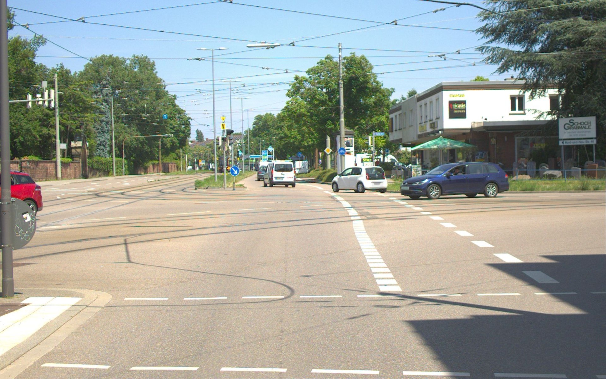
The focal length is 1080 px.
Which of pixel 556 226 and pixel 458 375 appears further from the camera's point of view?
pixel 556 226

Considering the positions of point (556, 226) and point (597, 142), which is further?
point (597, 142)

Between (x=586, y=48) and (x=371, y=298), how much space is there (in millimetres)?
51049

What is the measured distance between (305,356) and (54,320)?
10.3ft

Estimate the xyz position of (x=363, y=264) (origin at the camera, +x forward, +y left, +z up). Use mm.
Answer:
(16119, -926, -1168)

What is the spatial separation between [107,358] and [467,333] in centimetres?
330

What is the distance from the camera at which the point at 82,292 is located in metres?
12.8

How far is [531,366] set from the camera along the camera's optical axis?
8.39 metres

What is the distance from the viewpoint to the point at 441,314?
11.0 m

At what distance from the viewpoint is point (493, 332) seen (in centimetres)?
989

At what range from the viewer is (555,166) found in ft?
199

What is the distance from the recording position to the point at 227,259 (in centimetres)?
1732

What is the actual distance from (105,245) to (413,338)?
1147 centimetres

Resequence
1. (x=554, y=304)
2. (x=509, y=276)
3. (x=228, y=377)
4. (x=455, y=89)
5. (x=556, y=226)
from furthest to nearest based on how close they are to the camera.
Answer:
(x=455, y=89) → (x=556, y=226) → (x=509, y=276) → (x=554, y=304) → (x=228, y=377)

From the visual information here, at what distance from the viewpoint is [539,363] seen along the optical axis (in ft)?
27.7

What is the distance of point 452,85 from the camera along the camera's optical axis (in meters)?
76.8

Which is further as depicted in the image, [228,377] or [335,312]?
[335,312]

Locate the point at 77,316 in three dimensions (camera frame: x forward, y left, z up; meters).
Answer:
(10.93, 2.26, -1.31)

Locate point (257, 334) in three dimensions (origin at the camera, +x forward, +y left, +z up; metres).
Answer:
(9.81, 0.39, -1.34)

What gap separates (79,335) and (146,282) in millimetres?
4276

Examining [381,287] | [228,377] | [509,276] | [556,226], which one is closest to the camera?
[228,377]

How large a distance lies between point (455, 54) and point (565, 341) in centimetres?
3061

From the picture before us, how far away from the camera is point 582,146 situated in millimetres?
73188
